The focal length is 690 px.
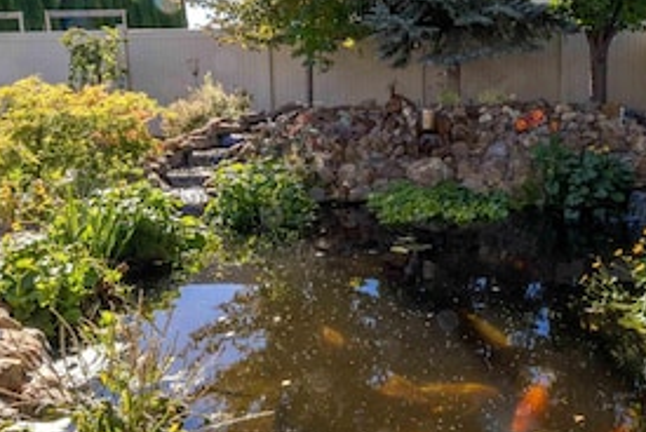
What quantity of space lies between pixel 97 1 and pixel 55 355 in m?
13.8

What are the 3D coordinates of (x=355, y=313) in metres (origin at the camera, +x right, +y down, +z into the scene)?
(0.23, 0.63, 4.52)

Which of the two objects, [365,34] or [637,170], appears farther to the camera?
[365,34]

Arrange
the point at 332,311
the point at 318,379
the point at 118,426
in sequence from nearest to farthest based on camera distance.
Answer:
the point at 118,426
the point at 318,379
the point at 332,311

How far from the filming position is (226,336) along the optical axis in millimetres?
4204

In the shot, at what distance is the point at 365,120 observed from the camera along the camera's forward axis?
8874mm

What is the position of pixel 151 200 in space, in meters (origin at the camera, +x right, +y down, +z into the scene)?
(-1.34, -0.13, 5.67)

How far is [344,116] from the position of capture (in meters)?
8.94

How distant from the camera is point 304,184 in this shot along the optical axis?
7814mm

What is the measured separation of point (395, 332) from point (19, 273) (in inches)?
89.5

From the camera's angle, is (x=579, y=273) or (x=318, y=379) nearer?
(x=318, y=379)

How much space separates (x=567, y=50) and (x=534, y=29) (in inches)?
69.2

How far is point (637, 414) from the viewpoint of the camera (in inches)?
121

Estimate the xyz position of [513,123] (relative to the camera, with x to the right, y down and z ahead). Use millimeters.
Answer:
(2362, -1146, 8278)

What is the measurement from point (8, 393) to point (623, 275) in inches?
158

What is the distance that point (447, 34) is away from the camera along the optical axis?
9.25 m

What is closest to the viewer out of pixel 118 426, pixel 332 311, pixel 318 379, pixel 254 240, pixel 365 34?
pixel 118 426

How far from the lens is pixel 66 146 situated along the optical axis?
662 cm

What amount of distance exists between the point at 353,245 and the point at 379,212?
1.17 m

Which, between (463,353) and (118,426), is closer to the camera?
(118,426)

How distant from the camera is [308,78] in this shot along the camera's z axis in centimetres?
1044

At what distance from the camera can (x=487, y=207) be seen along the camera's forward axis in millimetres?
7114

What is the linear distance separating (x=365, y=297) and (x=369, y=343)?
33.4 inches
